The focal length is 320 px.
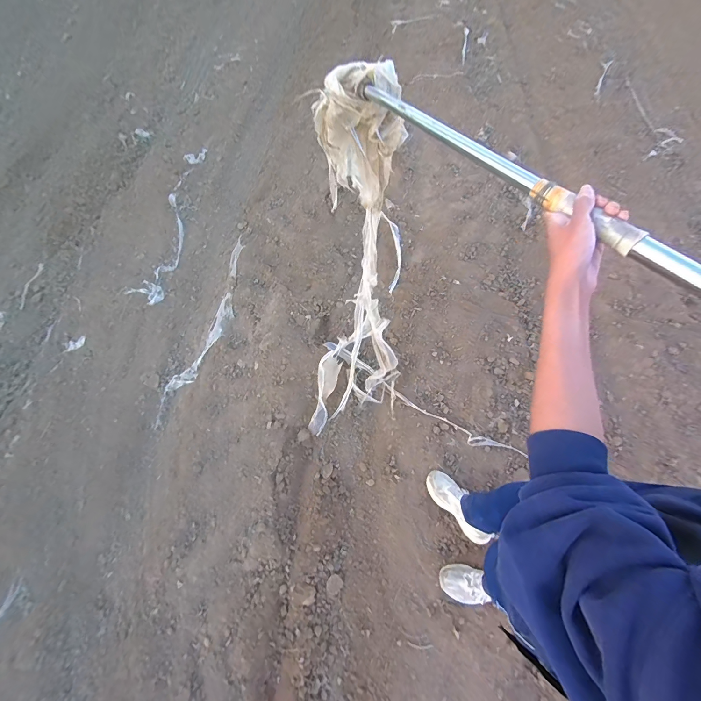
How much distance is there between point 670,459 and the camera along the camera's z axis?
42.75 inches

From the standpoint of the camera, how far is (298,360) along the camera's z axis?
1400mm

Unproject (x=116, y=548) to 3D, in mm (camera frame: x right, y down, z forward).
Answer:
(-914, 773, 1244)

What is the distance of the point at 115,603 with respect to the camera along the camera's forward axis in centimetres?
115.0

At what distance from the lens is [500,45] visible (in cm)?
202.4

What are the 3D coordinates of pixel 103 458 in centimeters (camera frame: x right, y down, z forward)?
(-107.0, 46.7, 138.0)

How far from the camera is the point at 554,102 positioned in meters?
1.815

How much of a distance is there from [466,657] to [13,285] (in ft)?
9.049

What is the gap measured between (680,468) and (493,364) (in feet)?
2.187

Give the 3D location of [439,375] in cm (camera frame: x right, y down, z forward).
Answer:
(38.1, 10.5, 135.8)

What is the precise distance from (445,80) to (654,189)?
4.485ft

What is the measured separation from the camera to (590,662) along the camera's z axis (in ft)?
0.681

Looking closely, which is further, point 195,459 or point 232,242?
point 232,242

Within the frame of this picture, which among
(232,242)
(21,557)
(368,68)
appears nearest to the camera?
(368,68)

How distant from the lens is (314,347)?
142.3 centimetres

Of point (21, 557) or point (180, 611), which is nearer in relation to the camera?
point (180, 611)

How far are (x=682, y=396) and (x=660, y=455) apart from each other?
24.5 centimetres

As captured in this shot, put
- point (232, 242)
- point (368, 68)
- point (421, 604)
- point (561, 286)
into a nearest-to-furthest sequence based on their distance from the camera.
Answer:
point (561, 286) → point (368, 68) → point (421, 604) → point (232, 242)

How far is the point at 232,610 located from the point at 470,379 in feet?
3.956

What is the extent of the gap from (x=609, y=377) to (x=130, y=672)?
198.5 cm

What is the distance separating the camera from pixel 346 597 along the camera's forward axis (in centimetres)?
108.3

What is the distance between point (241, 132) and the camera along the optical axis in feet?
7.171
